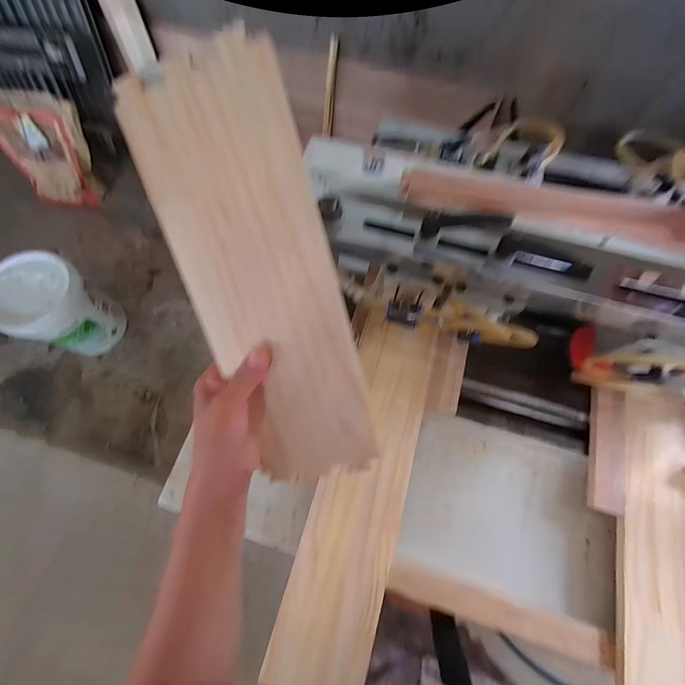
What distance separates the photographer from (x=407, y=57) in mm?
1284

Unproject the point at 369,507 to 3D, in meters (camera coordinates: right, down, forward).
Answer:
(0.037, 0.227, 0.443)

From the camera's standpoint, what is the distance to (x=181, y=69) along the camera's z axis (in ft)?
0.71

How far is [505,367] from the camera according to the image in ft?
1.71

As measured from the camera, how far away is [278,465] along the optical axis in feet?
1.02

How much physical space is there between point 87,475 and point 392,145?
150.3 centimetres

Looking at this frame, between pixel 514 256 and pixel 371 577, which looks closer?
pixel 514 256

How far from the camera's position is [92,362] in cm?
125.4

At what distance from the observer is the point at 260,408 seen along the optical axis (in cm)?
28.8

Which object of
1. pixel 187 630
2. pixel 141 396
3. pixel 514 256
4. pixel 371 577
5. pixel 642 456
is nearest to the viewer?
pixel 187 630

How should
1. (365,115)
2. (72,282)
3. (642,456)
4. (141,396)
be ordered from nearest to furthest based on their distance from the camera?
1. (642,456)
2. (72,282)
3. (141,396)
4. (365,115)

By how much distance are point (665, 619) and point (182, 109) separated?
0.73 metres

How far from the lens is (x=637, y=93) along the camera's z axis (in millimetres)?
1125

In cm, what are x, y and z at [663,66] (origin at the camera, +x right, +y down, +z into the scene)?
(103.3, -88.6, 104.0)

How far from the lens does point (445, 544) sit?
46.5 cm

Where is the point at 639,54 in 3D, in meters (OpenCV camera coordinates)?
(0.979, -0.948, 1.066)

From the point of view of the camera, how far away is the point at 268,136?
0.734 ft

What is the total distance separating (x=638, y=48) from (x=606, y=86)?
4.78 inches

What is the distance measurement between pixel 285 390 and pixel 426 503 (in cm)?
33.5

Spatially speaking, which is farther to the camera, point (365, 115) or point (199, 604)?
point (365, 115)

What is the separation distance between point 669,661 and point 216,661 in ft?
1.68

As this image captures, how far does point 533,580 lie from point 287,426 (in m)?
0.41

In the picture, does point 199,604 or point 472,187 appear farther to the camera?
point 472,187
